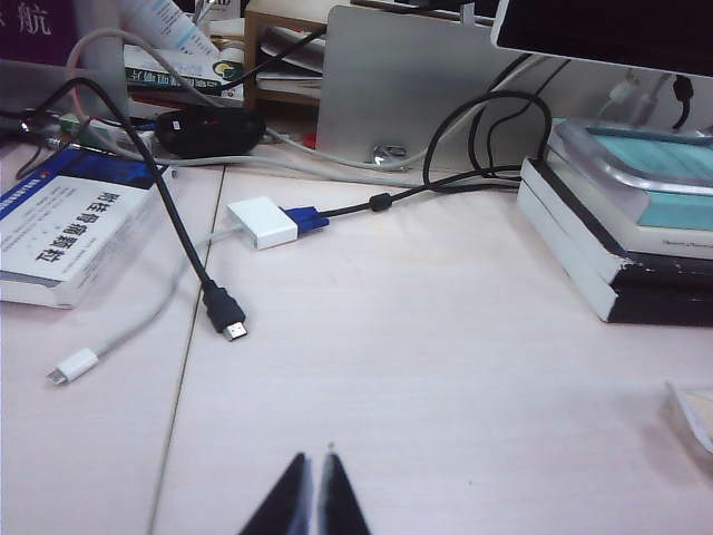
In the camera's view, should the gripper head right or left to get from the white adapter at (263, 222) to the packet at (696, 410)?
right

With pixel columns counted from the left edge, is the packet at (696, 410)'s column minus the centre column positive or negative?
positive

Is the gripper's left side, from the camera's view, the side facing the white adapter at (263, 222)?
yes

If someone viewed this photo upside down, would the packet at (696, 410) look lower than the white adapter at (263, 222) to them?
no

